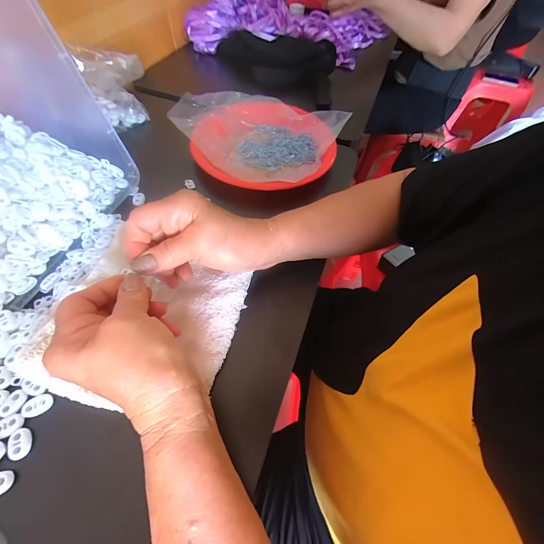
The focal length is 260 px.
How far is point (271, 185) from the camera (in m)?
0.410
